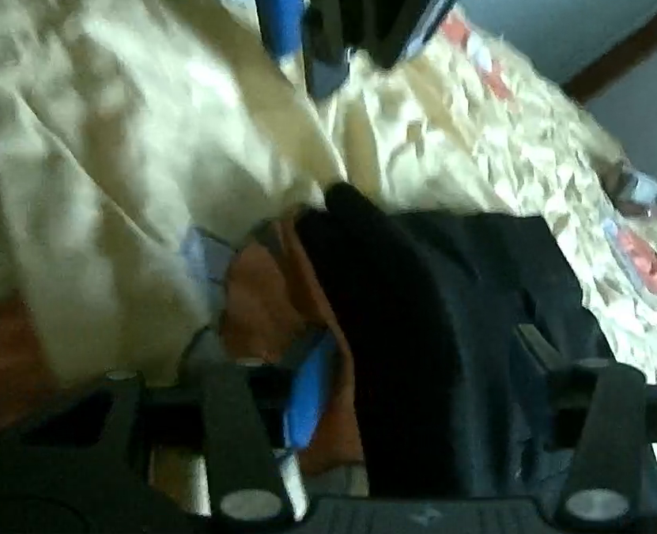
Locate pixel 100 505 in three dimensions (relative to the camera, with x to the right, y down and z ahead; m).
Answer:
(-0.026, 0.027, 0.059)

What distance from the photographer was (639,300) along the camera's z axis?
0.357 m

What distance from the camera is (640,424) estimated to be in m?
0.070

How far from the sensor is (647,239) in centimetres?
49.2

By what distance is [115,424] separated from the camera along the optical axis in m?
0.076

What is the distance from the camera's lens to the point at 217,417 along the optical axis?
80mm

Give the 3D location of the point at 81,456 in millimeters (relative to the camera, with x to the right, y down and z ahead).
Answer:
(-31, 24, 67)

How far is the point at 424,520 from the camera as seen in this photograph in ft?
0.185

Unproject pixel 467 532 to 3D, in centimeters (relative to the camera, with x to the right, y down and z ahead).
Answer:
(1.3, 2.7, 5.4)

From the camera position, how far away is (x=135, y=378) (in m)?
0.090

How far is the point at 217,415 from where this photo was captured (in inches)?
3.17

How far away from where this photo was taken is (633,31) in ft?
3.612
